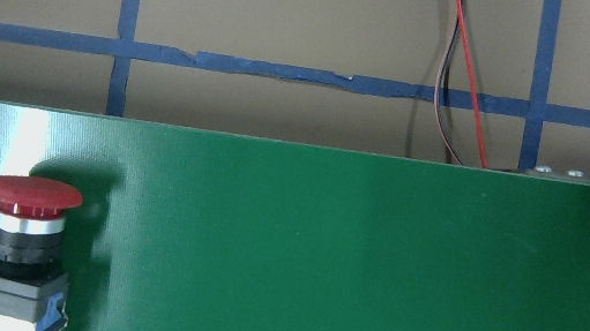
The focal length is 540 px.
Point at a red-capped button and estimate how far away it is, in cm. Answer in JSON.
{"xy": [25, 196], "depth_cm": 21.4}
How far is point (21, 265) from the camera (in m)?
0.219
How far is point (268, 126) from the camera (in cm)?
30.6
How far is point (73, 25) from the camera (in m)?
0.306
